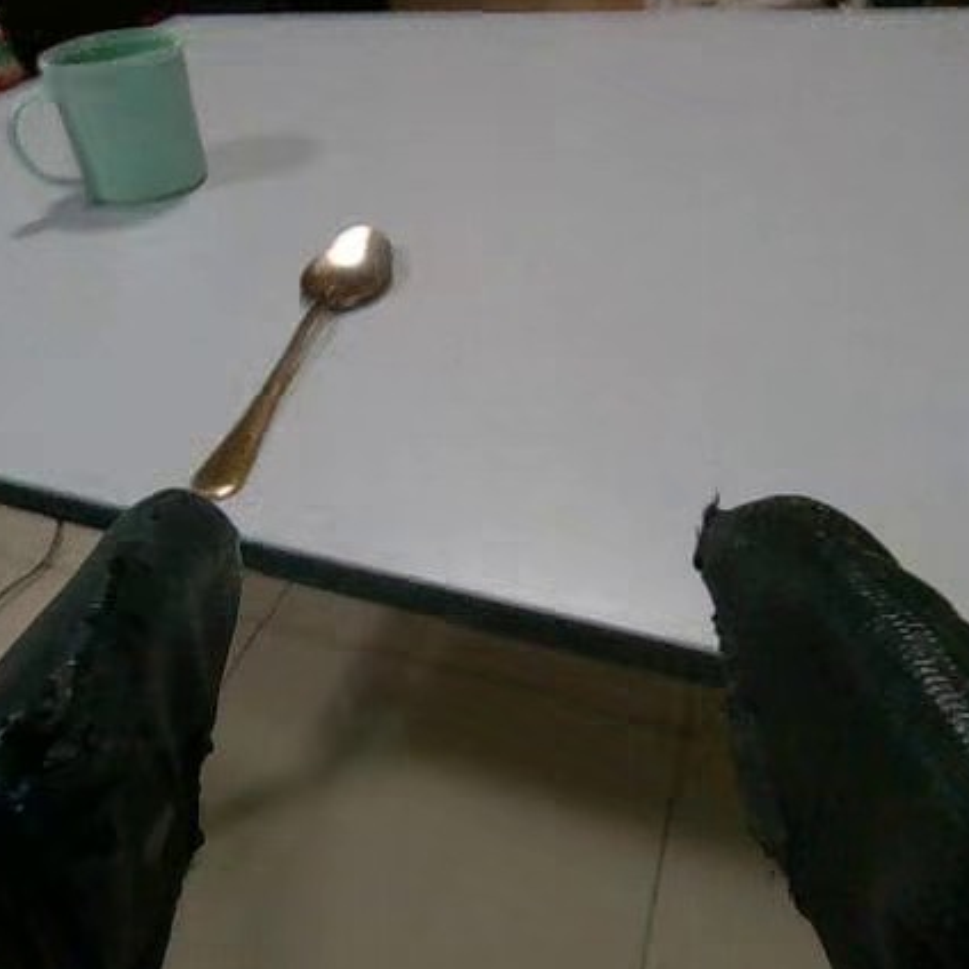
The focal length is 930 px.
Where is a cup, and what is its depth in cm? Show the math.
Location: (117, 85)
Endpoints: (84, 38), (118, 201)
Apparent size = sqrt((118 - 84)^2 + (201 - 38)^2) = 167 px
Actual size ≈ 9.8 cm
Distance = focal length * actual size / apparent size = 930 * 9.8 / 167 = 54.6 cm
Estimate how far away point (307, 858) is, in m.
0.898
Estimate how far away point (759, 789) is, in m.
0.088
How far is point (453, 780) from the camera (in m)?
0.941
